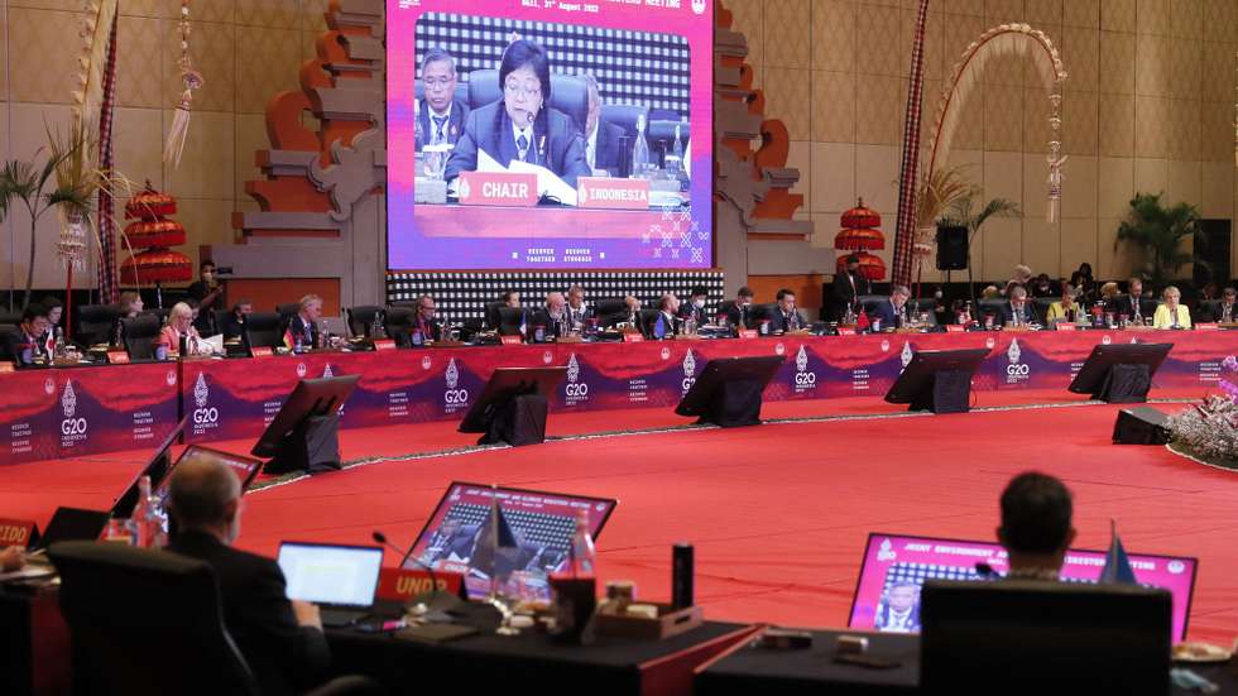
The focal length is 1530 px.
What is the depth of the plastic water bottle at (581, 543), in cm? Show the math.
Edges: (584, 511), (580, 575)
Physical span ≈ 16.2 cm
Apparent span = √((584 − 580)² + (575 − 511)²) = 64 px
Distance from the camera = focal length × physical span ÷ apparent span = 1530 × 16.2 ÷ 64 = 387.3 cm
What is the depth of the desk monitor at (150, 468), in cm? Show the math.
Edges: (187, 423), (111, 517)
Physical span ≈ 41.7 cm
Apparent span = √((187 − 111)² + (517 − 423)²) = 121 px
Distance from the camera = focal length × physical span ÷ apparent span = 1530 × 41.7 ÷ 121 = 527.3 cm
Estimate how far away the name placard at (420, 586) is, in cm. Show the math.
Edges: (378, 583), (465, 589)
Physical span ≈ 23.2 cm
Apparent span = √((465 − 378)² + (589 − 583)²) = 87 px
Distance from the camera = focal length × physical span ÷ apparent span = 1530 × 23.2 ÷ 87 = 408.0 cm
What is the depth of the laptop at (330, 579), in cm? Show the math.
Edges: (276, 558), (383, 566)
Physical span ≈ 28.6 cm
Apparent span = √((383 − 276)² + (566 − 558)²) = 107 px
Distance from the camera = focal length × physical span ÷ apparent span = 1530 × 28.6 ÷ 107 = 409.0 cm
